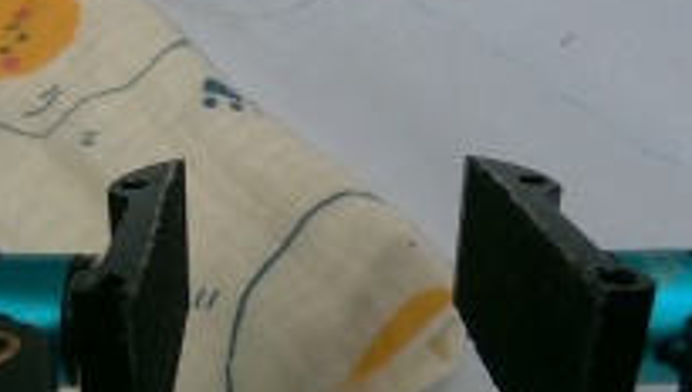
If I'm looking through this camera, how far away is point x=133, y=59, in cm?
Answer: 18.8cm
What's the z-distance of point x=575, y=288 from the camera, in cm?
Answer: 7.3cm
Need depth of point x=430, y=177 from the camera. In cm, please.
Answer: 16.2cm
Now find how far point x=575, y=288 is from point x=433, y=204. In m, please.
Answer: 0.086m
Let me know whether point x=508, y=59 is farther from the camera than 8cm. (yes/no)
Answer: Yes
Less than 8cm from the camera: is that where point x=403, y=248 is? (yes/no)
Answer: No
